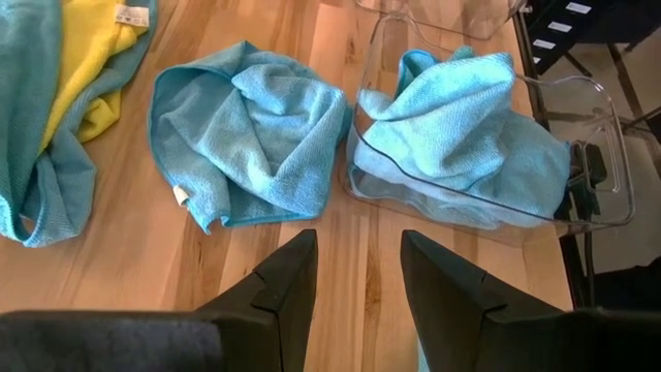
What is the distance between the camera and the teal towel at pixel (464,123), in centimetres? Close to 26.0 cm.
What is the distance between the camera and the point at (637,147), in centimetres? Close to 174.4 cm.
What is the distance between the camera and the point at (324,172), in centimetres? Close to 31.2 cm.
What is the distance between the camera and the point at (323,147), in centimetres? Close to 31.6 cm.
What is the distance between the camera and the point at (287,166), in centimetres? Close to 29.3 cm.
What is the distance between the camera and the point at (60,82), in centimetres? Close to 29.9 cm.
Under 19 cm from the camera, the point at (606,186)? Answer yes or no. no
